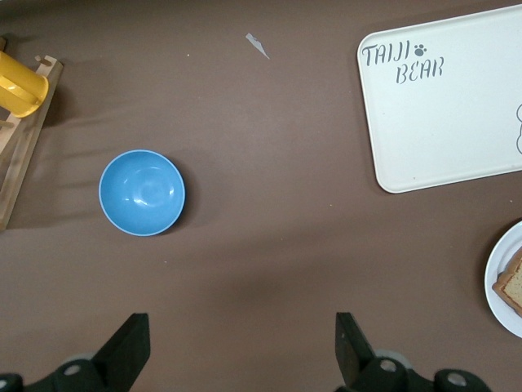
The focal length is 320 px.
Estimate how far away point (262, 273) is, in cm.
54.5
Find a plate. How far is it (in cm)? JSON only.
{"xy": [510, 242], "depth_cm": 52.0}
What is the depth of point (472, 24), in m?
0.511
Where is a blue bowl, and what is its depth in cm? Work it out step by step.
Location: (142, 188)
Edges: (111, 162), (172, 223)
Size in the image = sqrt((172 - 111)^2 + (223 - 162)^2) = 86 px
True size ≈ 13.2 cm
Distance = focal length * true size / size in the image = 320 * 13.2 / 86 = 49.1 cm
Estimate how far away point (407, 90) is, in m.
0.521
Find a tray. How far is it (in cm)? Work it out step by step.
Location: (441, 81)
Edges: (436, 21), (465, 180)
Size in the image = sqrt((465 - 436)^2 + (180 - 21)^2) = 162 px
True size ≈ 26.6 cm
Distance = focal length * true size / size in the image = 320 * 26.6 / 162 = 52.5 cm
